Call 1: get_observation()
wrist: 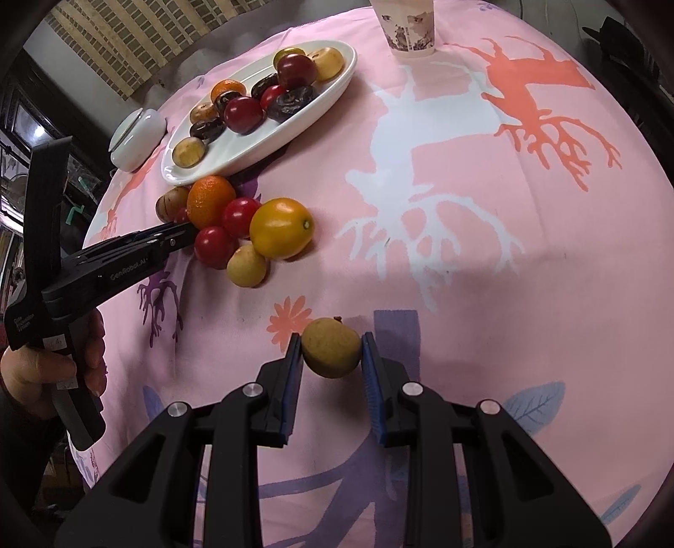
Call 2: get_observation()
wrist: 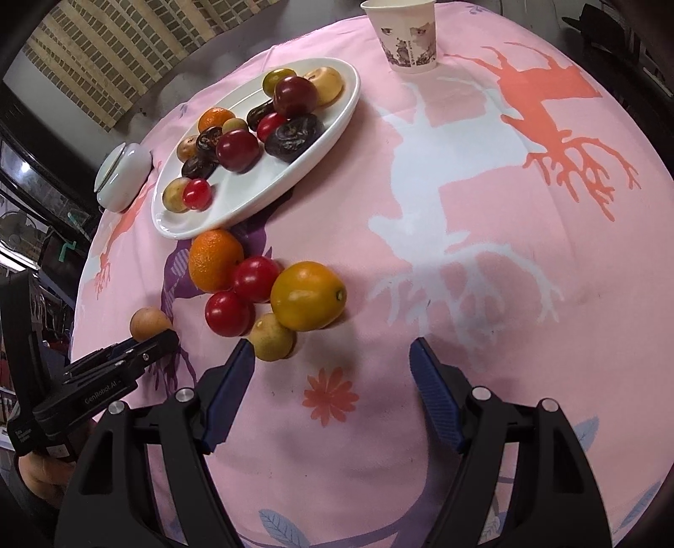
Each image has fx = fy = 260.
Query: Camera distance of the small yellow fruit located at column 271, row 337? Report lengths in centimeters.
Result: 13.6 cm.
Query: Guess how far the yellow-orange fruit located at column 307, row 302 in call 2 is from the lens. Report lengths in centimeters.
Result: 12.4 cm or so.
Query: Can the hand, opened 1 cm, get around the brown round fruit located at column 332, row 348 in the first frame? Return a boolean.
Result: False
